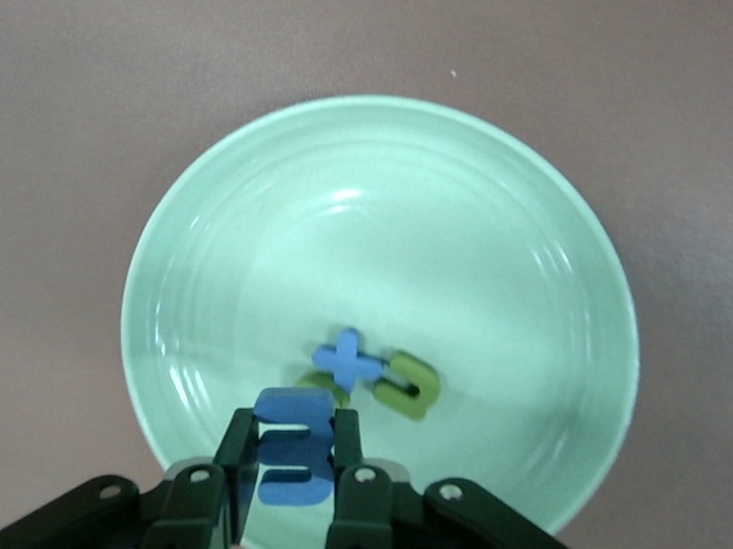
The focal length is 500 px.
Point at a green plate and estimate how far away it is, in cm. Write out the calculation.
Position in the image: (394, 217)
Edge pixels: (134, 257), (636, 342)
Size in pixels = √((636 - 134)² + (342 - 257)²) = 509 px
True size ≈ 19.0 cm
Distance = focal length × true size / size in pixels = 500 × 19.0 / 509 = 18.7 cm
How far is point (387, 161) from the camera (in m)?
0.197
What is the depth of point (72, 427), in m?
0.255
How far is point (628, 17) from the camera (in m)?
0.181
